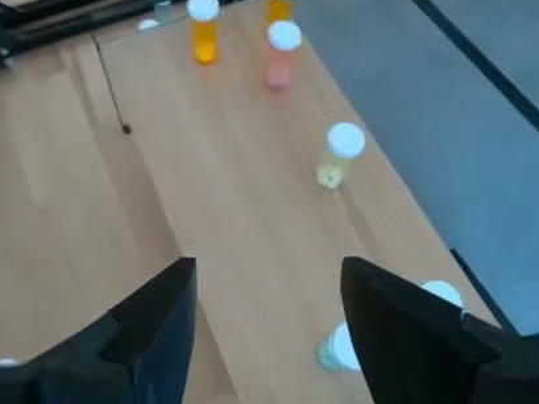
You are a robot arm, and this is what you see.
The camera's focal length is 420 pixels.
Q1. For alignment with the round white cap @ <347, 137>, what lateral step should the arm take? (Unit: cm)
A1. 7.6 cm to the right

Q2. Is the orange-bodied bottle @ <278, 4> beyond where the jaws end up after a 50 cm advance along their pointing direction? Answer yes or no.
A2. No

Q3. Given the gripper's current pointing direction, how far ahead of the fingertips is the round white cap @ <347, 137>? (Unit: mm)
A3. 203 mm

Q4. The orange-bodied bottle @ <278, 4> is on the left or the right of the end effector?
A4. Right

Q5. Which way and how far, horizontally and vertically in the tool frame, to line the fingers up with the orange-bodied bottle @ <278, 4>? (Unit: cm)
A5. 3.7 cm to the right, then 9.4 cm up

